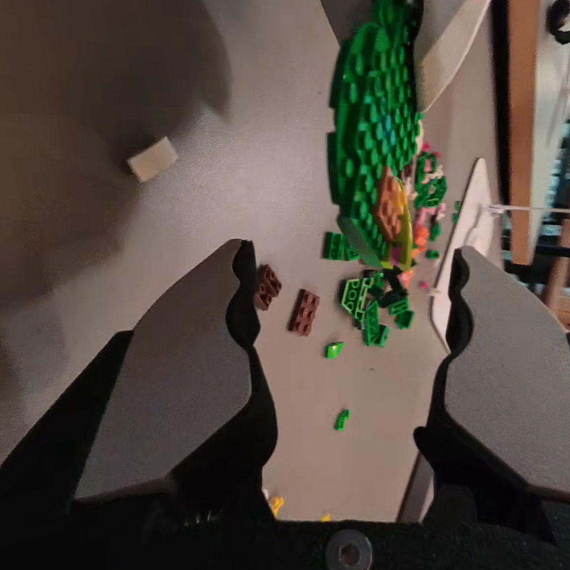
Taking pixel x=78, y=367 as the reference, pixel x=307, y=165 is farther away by 71 mm.
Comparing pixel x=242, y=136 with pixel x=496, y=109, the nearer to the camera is pixel x=242, y=136.
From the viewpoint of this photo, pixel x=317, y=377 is 255 mm away.
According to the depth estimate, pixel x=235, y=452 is 70 mm from the camera.
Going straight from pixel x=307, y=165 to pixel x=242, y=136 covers 47 mm.
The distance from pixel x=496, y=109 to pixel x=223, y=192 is 483 mm.
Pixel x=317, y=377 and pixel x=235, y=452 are 190 mm apart.
